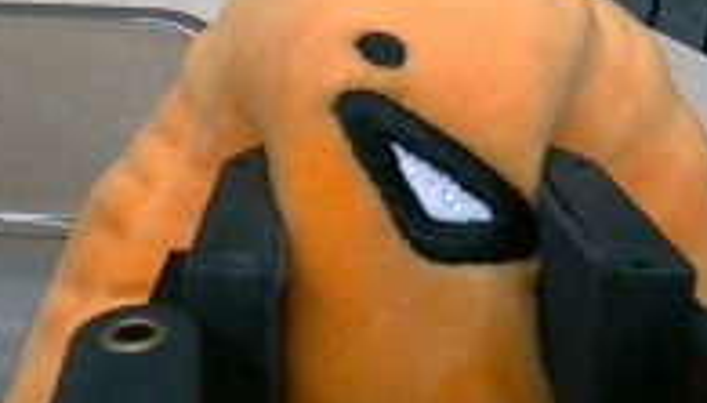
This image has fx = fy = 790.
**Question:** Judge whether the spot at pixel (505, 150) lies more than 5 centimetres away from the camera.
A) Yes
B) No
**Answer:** A

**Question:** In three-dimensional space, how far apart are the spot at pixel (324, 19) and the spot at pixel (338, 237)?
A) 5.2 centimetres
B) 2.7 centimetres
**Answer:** B

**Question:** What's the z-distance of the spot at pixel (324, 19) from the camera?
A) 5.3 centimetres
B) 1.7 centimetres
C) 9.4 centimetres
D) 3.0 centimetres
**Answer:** C

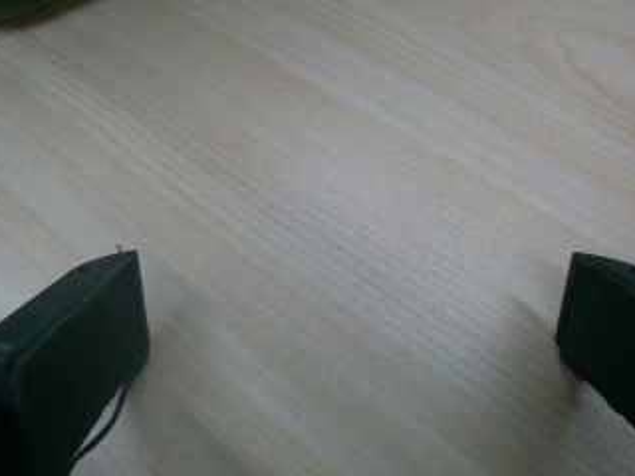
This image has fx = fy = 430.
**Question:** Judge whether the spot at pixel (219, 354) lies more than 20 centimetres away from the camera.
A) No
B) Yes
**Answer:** A

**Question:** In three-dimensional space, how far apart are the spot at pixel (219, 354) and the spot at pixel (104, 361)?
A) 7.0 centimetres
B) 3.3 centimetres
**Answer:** B

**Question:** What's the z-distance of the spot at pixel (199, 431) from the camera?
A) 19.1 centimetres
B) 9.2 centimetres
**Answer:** B

